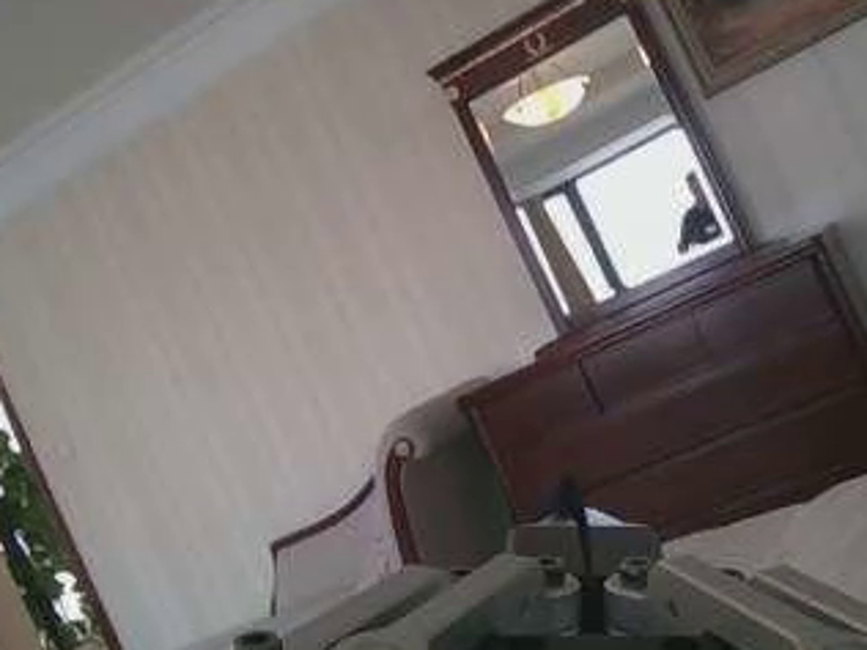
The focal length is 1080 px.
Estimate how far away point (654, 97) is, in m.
3.396
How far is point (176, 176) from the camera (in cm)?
404.0
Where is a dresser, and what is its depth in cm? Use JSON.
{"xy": [731, 396], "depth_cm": 296.4}
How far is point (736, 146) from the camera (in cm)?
335.8
